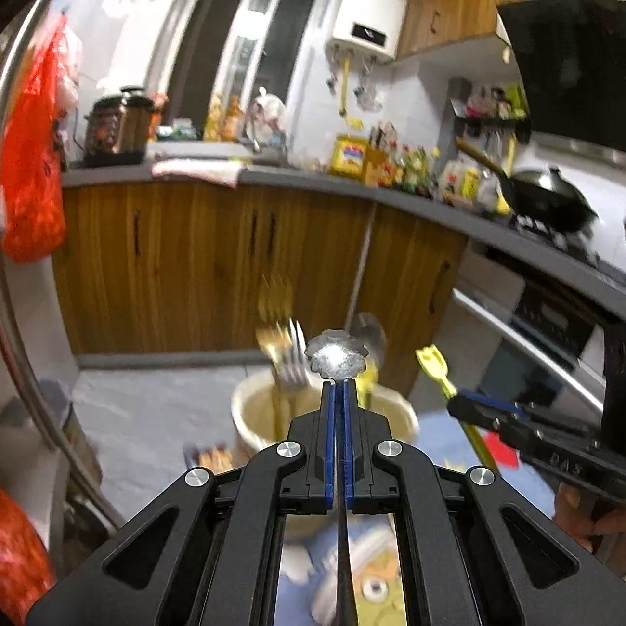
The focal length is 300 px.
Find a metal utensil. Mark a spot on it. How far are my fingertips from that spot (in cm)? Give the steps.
Where the fingertips would meet: pixel (340, 395), depth ≈ 13.1 cm
Metal utensil: pixel (338, 359), depth ≈ 13.7 cm
Ahead = object depth - fingertip depth = 13.7 - 13.1 = 0.6 cm
Right of the fingertips ≈ -0.1 cm
Down from the fingertips ≈ -1.6 cm
Distance = sqrt(ahead^2 + right^2 + down^2) = sqrt(0.6^2 + (-0.1)^2 + (-1.6)^2) = 1.7 cm
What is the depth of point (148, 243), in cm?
79.5
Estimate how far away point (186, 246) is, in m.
0.859
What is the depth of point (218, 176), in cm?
76.6
